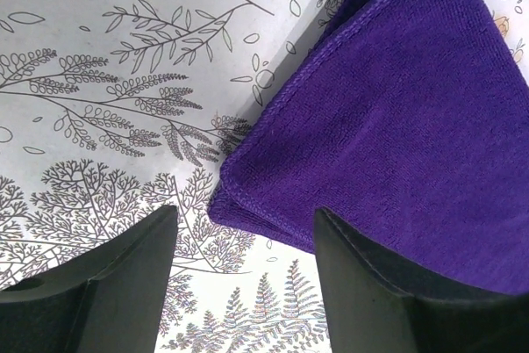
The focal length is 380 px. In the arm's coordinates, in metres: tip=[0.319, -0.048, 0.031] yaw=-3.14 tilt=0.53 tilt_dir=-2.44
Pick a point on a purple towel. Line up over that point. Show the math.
Purple towel: at (403, 138)
Where the gripper would land: (226, 187)
Gap right in the picture ≈ 0.099 m
Gap up in the picture ≈ 0.004 m
Picture right, in the arm's axes = (cos(yaw), sin(yaw)) = (cos(-3.14), sin(-3.14)) = (-1.000, -0.002)
Picture up, in the arm's axes = (-sin(yaw), cos(yaw)) = (0.002, -1.000)
Move = gap right · picture right + gap up · picture up = 0.099 · (-1.000, -0.002) + 0.004 · (0.002, -1.000) = (-0.099, -0.004) m
New position = tip + move = (0.319, -0.048) + (-0.099, -0.004) = (0.220, -0.052) m
Distance to move = √((-0.099)² + (-0.004)²) = 0.099 m
Already lined up (within 0.02 m)? 0.099 ≥ 0.02, so no
